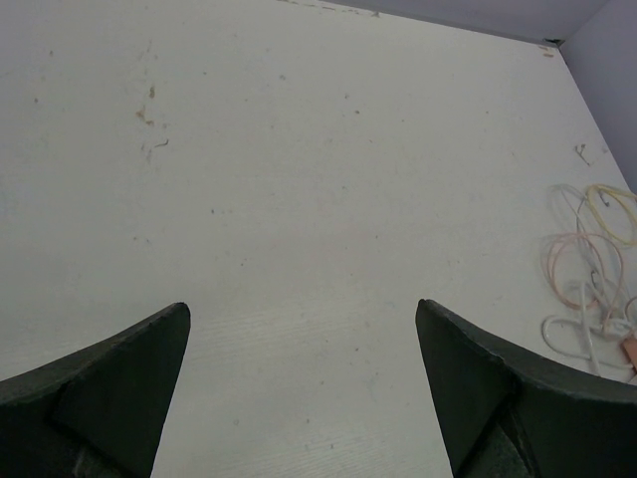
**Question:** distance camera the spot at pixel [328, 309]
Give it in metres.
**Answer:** 0.403

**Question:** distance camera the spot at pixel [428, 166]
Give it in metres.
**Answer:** 0.534

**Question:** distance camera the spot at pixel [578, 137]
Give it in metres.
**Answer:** 0.702

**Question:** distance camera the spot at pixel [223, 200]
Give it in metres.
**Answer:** 0.406

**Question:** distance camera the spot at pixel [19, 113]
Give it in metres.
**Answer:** 0.367

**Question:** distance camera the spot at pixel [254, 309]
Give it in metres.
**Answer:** 0.375

